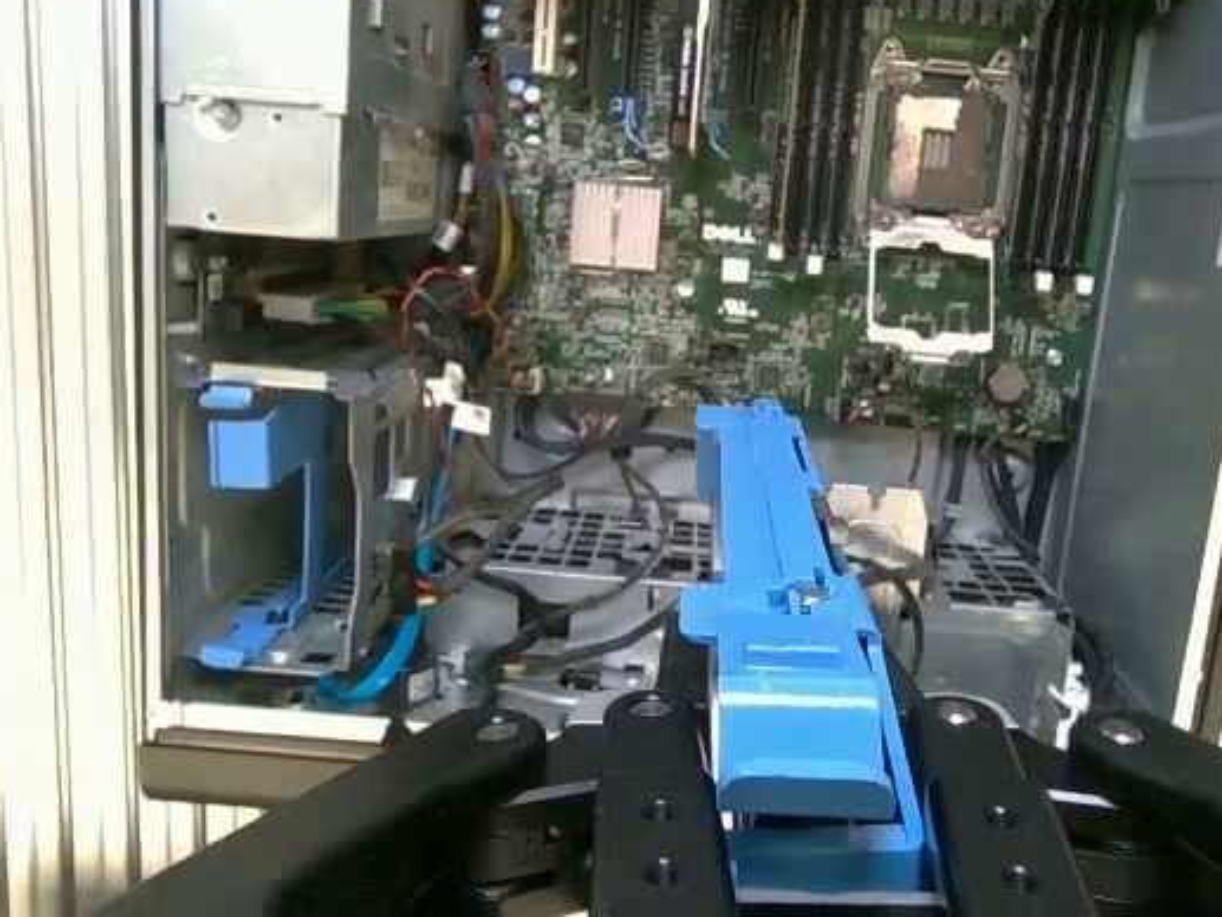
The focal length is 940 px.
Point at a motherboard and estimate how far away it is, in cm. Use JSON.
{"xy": [816, 60], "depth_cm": 46.7}
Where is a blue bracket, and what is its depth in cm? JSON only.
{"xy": [804, 710], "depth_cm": 10.3}
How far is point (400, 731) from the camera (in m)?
0.358
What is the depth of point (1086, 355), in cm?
49.3
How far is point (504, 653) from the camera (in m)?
0.396
